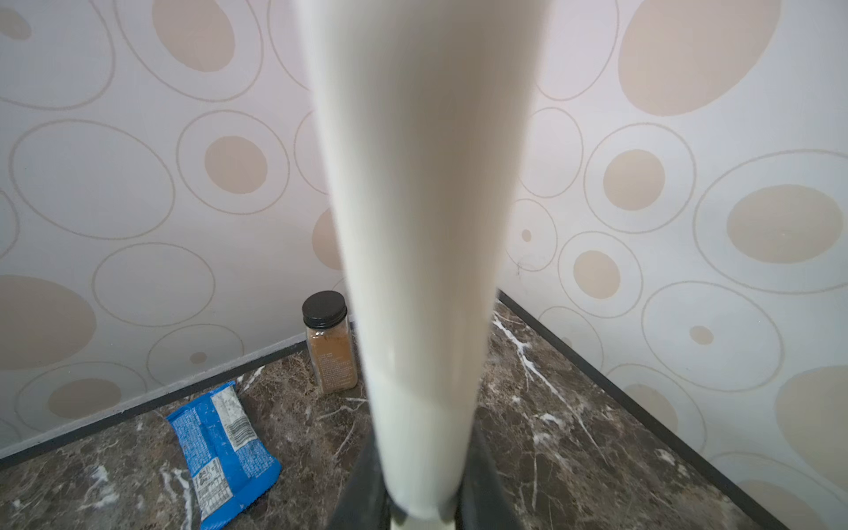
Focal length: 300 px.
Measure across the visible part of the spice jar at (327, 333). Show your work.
Physical span ≈ 10.9 cm
Opposite edges: (321, 291), (337, 390)
Span in the image = sqrt((337 - 321)^2 + (390 - 291)^2) = 100 px
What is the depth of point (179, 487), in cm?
26.4
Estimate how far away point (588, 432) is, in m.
0.308
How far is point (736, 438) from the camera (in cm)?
28.5
